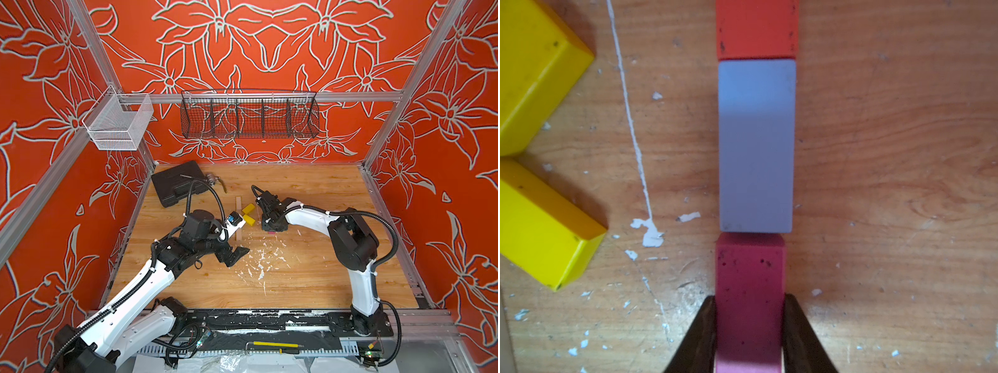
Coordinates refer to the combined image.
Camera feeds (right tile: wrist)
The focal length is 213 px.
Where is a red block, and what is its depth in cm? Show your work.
Position in the image: (758, 29)
Endpoints: (716, 30), (798, 30)
Size in the image = 798 - 716 = 82 px
Actual size ≈ 2.9 cm
Depth = focal length × actual size / size in the image = 213 × 2.9 / 82 = 7.5 cm
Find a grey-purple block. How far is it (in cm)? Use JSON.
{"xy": [756, 144], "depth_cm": 8.0}
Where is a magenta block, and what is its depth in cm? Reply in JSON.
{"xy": [749, 273], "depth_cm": 8.2}
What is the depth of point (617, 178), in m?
0.102
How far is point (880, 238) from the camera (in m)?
0.098
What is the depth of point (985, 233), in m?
0.095
